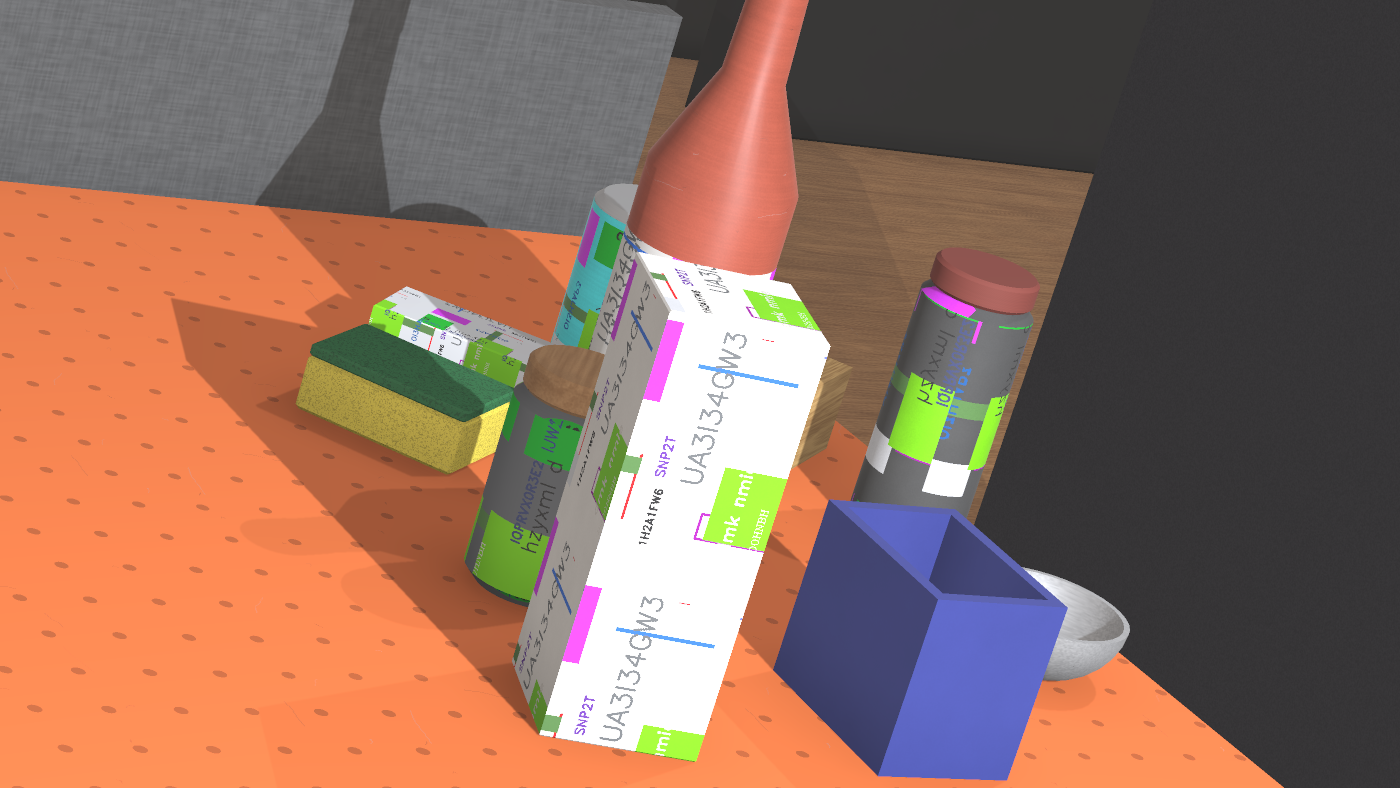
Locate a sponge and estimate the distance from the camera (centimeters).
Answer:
(404, 398), 197.3 centimeters

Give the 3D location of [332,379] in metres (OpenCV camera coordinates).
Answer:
(-0.183, -0.007, 1.986)

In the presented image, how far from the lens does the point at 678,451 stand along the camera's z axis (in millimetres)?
1680

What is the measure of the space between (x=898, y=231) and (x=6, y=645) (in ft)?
10.83

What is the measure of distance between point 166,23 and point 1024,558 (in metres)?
0.74

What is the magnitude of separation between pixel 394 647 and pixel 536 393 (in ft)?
0.46

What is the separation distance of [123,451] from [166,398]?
84 millimetres

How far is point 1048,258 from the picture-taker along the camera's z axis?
16.327 ft

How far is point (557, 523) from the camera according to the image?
175.4cm

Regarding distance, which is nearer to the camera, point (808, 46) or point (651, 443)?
point (651, 443)

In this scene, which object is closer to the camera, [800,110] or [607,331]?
[607,331]

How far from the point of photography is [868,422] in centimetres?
418.0

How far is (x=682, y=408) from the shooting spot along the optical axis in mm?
1673

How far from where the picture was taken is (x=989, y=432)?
205.0 centimetres

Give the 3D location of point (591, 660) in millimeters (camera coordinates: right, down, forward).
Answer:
(-47, 114, 1709)

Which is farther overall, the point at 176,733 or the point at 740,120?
the point at 740,120

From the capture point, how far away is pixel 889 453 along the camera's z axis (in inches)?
80.72

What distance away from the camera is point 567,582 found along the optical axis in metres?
1.72

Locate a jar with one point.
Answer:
(949, 383)
